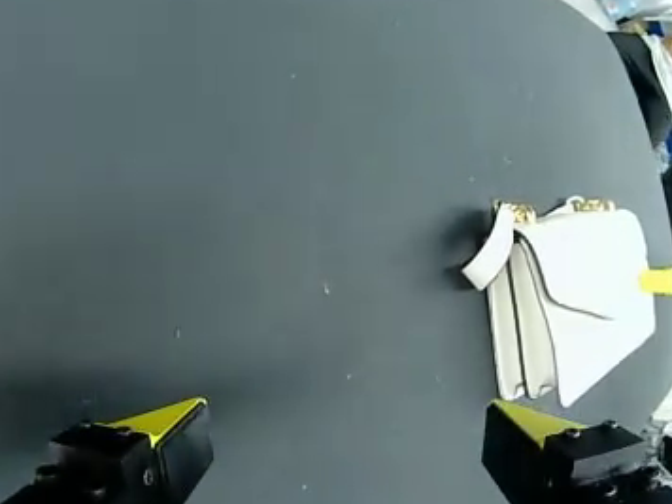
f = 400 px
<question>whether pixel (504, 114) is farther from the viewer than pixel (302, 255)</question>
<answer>yes</answer>
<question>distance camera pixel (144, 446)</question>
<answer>approx. 7.4 centimetres</answer>
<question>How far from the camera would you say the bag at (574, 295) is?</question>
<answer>approx. 26.1 centimetres</answer>
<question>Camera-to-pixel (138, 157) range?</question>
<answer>approx. 19.6 centimetres</answer>
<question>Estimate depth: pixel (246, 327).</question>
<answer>approx. 21.0 centimetres</answer>
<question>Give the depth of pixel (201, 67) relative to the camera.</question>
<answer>approx. 21.9 centimetres</answer>
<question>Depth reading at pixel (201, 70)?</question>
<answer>approx. 21.9 centimetres</answer>
